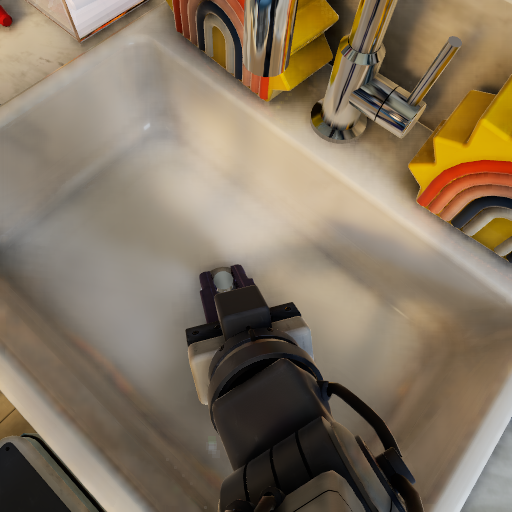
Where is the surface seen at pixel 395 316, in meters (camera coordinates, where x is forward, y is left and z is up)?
(0.404, -0.139, -0.060)

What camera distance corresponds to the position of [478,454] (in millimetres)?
258

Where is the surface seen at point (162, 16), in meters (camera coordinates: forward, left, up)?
(0.403, 0.093, 0.238)

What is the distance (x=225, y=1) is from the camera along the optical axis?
0.314 m

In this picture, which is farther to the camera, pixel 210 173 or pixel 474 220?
pixel 210 173

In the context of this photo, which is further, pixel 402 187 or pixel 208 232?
pixel 208 232

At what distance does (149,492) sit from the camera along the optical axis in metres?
0.254

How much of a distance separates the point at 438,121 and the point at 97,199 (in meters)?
0.349

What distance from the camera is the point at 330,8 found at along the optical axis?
1.037 ft

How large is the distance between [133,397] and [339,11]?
381 millimetres

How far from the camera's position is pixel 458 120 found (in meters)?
0.278

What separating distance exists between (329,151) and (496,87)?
0.429ft

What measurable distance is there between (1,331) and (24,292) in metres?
0.111

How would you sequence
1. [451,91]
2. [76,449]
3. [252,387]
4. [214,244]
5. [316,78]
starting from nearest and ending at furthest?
[252,387] < [76,449] < [451,91] < [316,78] < [214,244]

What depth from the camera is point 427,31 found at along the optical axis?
1.016ft

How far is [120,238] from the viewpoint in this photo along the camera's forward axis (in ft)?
1.406

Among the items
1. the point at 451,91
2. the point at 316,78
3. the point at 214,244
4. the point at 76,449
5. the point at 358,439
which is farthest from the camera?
the point at 214,244

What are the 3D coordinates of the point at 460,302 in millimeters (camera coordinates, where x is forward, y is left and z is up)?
(345, -174, -40)

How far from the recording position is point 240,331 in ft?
0.844

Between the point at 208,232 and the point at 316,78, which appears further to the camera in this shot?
the point at 208,232

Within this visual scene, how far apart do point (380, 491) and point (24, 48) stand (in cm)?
46.5

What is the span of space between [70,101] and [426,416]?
0.418 metres

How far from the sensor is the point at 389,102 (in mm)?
298
